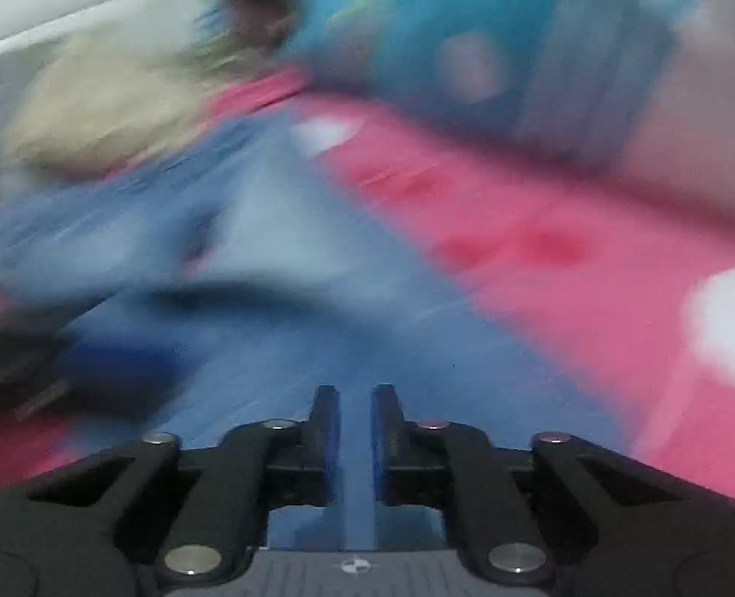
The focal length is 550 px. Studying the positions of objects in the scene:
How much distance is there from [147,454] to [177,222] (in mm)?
347

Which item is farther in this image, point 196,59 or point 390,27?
point 196,59

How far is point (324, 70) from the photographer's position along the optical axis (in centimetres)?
70.1

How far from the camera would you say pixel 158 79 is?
70.5 centimetres

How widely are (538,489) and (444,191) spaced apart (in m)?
0.36

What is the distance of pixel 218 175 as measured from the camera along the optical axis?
450 mm

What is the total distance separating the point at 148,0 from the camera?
1.01 m

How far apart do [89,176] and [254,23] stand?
1.942 ft

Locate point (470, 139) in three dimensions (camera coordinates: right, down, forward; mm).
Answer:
(97, -148, 499)

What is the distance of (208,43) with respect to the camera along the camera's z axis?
1063 mm

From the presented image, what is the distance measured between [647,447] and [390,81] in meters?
0.50

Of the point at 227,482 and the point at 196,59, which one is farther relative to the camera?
the point at 196,59

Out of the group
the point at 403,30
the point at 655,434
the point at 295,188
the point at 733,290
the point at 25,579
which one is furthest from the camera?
the point at 403,30

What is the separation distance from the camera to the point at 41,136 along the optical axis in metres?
0.57

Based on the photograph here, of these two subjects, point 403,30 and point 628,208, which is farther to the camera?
point 403,30

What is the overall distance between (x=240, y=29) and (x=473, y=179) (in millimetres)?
849

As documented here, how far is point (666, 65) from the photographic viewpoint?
0.29 metres

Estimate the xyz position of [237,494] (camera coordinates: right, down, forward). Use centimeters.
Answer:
(-1.9, 2.9, 7.6)

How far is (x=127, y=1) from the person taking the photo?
3.218 feet

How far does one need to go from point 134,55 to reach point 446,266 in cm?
62.8

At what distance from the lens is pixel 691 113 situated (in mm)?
295

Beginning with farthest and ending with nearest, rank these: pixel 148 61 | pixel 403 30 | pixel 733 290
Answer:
pixel 148 61
pixel 403 30
pixel 733 290

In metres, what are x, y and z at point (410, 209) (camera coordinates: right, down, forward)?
(0.032, -0.068, 0.415)
